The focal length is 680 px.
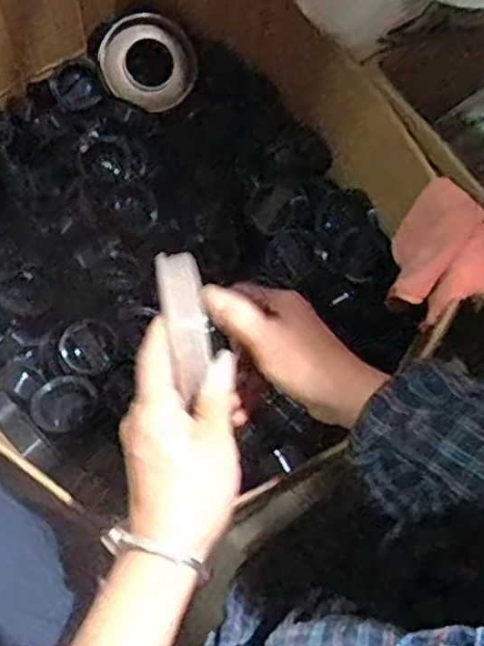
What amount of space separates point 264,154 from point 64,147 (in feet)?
0.869

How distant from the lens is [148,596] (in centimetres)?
37.4

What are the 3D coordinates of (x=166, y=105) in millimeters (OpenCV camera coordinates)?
(-99, -283, 874)

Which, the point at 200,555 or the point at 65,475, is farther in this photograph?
the point at 65,475

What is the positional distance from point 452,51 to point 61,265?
64.8 cm

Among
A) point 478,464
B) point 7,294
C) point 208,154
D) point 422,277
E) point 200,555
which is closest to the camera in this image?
point 200,555

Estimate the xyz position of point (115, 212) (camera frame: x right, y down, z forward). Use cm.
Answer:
(-16.5, -14.4, 86.8)

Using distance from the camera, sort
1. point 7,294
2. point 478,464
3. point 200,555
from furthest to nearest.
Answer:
1. point 7,294
2. point 478,464
3. point 200,555

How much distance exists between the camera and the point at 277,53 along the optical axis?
80.3 cm

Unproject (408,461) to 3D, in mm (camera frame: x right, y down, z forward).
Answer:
(106, 89, 453)

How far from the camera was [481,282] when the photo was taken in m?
0.607

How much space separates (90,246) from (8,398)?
24.5 centimetres

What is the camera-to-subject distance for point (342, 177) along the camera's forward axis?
83.7 cm

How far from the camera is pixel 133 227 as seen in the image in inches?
33.99

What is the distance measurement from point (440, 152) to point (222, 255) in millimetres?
272

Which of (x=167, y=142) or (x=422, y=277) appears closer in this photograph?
(x=422, y=277)

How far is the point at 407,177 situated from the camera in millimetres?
709

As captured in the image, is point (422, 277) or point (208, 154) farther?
point (208, 154)

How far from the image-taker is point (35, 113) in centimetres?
88.5

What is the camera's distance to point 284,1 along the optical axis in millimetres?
728

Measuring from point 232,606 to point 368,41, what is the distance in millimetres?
551

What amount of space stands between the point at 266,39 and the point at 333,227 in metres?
0.241

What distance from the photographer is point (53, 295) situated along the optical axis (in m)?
0.799
